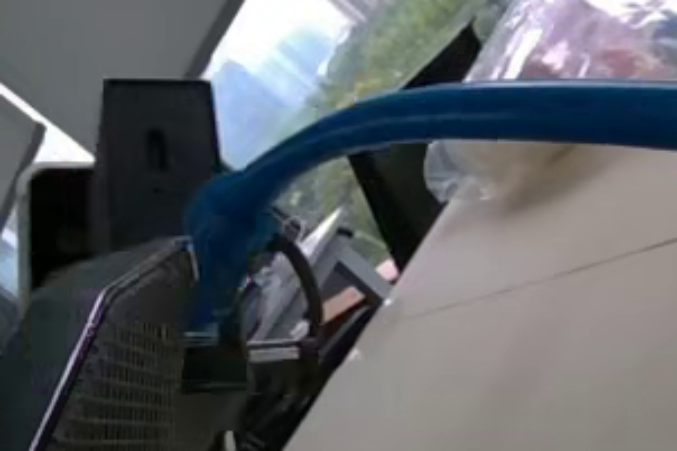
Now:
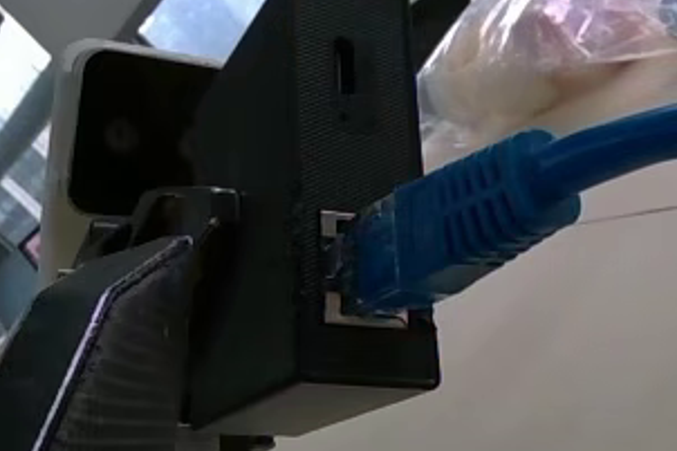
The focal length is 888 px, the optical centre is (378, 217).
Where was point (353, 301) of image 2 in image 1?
moved
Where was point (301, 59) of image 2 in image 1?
moved
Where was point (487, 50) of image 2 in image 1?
hidden
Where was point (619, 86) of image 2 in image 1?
hidden
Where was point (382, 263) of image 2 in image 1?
moved
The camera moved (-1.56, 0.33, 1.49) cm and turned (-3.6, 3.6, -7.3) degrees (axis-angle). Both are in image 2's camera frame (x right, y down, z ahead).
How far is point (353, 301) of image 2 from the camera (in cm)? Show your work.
Same point in image 1: it moved, so can't triangulate
Estimated depth ~ 10.6 cm
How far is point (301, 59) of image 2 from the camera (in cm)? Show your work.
Same point in image 1: it moved, so can't triangulate
Estimated depth ~ 11.6 cm
